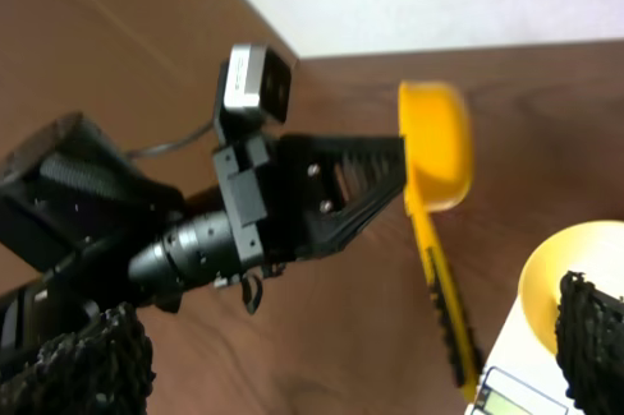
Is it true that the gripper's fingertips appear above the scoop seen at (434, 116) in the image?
No.
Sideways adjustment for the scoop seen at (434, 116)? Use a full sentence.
The lateral move that lines the hand up with the scoop seen at (434, 116) is 4.3 centimetres to the right.
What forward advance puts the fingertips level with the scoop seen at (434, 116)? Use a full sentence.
The forward offset of the scoop seen at (434, 116) from the gripper's fingertips along the tool axis is 11.1 centimetres.
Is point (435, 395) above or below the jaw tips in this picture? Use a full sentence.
Point (435, 395) appears below the jaw tips in the picture.
